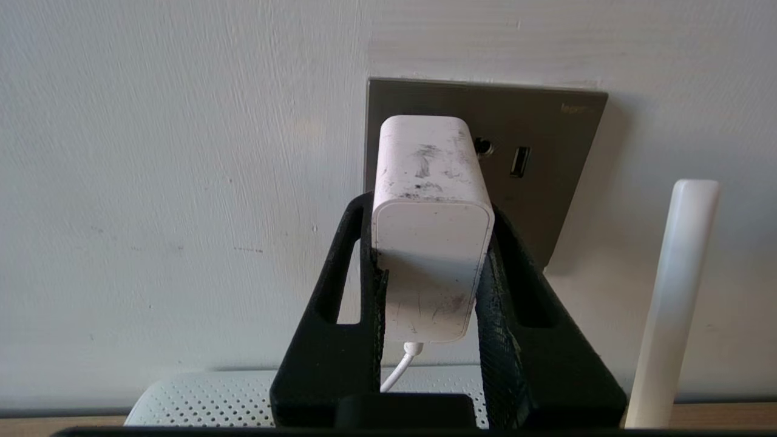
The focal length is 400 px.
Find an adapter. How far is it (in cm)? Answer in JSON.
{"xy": [433, 225], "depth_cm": 9.8}
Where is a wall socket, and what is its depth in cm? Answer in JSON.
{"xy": [533, 140], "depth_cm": 14.6}
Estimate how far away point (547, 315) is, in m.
0.084
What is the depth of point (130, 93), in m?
0.140
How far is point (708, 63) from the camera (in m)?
0.149
